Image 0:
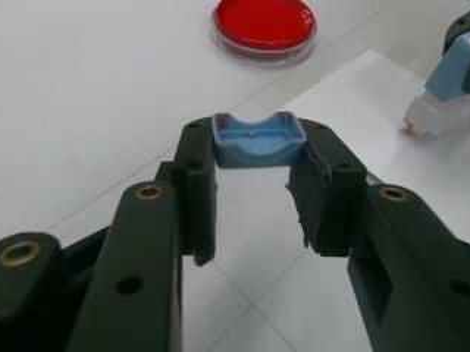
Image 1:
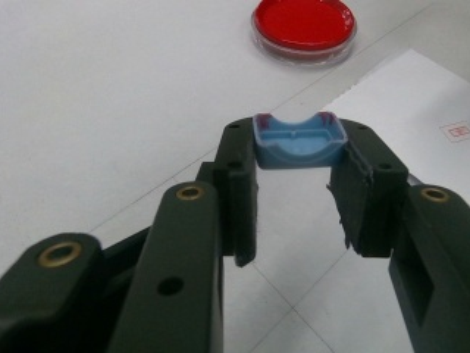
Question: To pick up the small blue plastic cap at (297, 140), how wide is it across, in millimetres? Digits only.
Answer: 12

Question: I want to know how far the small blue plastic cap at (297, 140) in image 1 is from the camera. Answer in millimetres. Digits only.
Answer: 83

